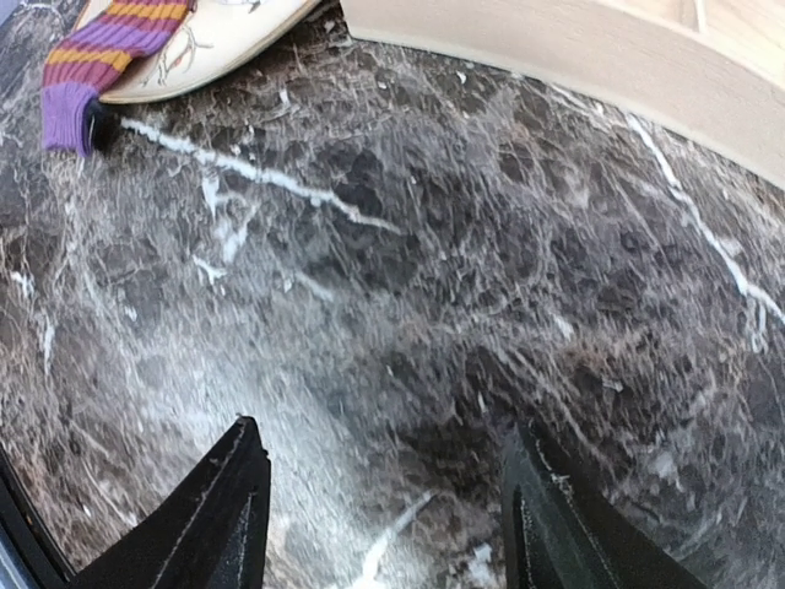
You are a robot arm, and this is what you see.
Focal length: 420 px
Q1. For the shortest reach from an image edge to the round beige plate at 225,33, should the arm enter from the right or left edge? Format: JSON
A1. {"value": "left"}

Q2. Suppose the image is cut down the middle and the two halves trade places. Would the part of the round beige plate at 225,33 then sit in the left-hand half? Format: JSON
A2. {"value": "no"}

Q3. To centre the ribbed cloth sock at 131,30 in view, should the wrist camera pan right or left? Format: JSON
A3. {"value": "left"}

